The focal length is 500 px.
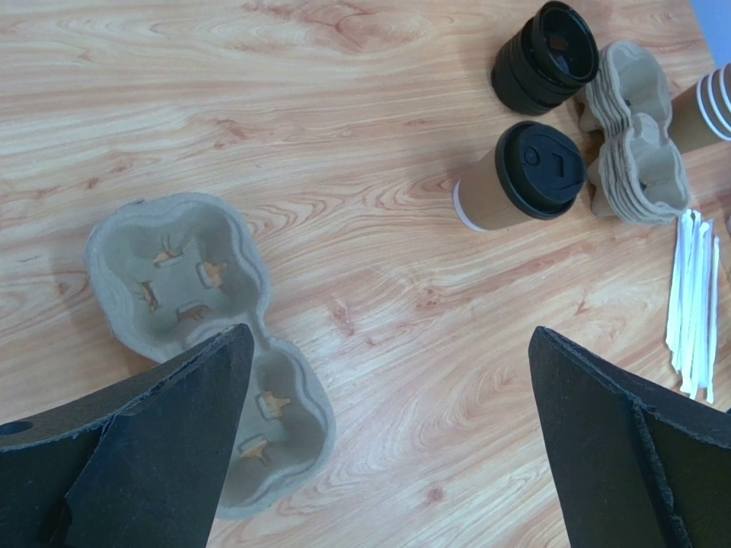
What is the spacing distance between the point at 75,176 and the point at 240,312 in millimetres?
150

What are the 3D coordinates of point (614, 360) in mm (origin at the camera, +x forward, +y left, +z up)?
(540, -280, -97)

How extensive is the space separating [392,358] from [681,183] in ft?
1.316

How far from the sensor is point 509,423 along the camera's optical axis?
1.523 feet

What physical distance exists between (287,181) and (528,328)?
0.280 m

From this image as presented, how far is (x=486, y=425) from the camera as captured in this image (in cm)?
45.3

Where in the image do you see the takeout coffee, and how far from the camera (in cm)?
[521,174], 39.9 cm

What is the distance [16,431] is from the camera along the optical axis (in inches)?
2.98

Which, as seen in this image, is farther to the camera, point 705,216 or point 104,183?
point 705,216

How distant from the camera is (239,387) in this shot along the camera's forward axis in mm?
141

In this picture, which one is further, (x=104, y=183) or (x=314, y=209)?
(x=314, y=209)

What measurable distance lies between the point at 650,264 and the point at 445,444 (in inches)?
14.72

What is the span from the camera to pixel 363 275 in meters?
0.435

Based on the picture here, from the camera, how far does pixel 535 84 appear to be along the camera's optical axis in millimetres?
501

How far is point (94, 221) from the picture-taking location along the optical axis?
358mm

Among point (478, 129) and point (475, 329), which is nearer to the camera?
point (475, 329)

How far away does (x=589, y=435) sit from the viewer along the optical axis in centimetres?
10.1

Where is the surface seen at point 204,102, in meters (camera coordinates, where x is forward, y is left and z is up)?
(0.410, 0.131, 0.140)
